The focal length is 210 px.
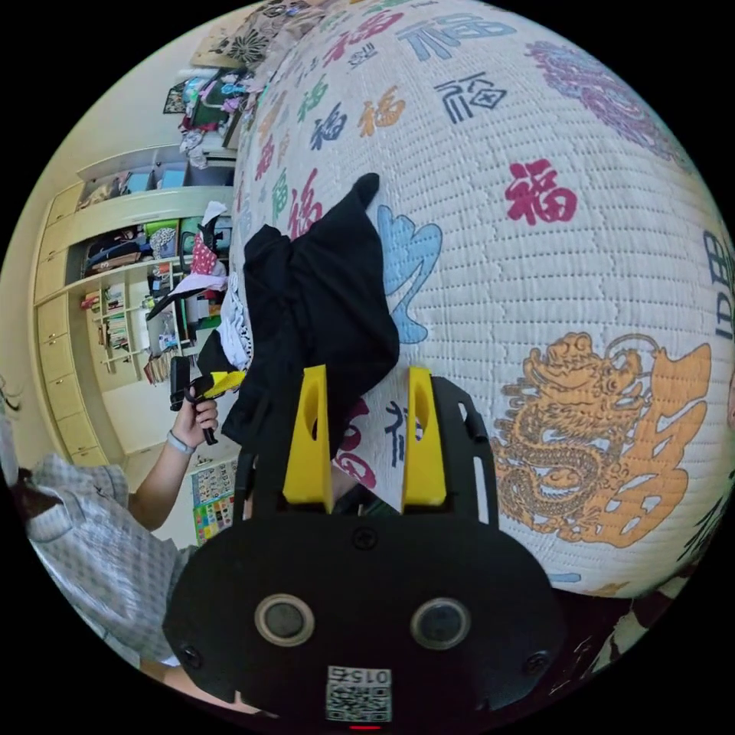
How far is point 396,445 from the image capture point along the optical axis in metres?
0.18

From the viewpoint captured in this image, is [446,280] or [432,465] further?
[446,280]

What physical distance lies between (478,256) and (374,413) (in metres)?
0.15

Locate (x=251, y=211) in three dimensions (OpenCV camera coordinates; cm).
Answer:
(-28.3, -38.9, 38.5)

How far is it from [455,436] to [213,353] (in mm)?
700

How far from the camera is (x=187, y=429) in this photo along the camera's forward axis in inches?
13.14

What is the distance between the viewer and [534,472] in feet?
0.34

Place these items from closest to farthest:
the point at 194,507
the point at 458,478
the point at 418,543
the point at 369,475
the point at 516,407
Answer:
the point at 418,543 → the point at 458,478 → the point at 516,407 → the point at 369,475 → the point at 194,507

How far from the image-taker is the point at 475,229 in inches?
3.89

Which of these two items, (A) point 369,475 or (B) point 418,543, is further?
(A) point 369,475

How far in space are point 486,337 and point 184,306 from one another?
241.7 centimetres

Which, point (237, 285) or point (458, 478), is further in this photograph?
point (237, 285)

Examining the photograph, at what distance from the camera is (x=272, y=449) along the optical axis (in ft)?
0.24

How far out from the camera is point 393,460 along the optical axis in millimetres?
193

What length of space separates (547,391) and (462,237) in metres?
0.10

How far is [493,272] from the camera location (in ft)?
0.33

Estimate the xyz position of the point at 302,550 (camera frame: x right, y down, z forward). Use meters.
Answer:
(-0.016, 0.043, 0.041)

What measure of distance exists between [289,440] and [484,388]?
4.39 inches

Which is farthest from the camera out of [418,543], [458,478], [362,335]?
[362,335]

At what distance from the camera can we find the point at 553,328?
84 millimetres

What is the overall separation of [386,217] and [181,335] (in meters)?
2.36

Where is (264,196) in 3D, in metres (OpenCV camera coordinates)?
(-0.214, -0.362, 0.321)

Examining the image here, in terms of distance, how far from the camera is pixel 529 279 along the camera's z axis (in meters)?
0.09
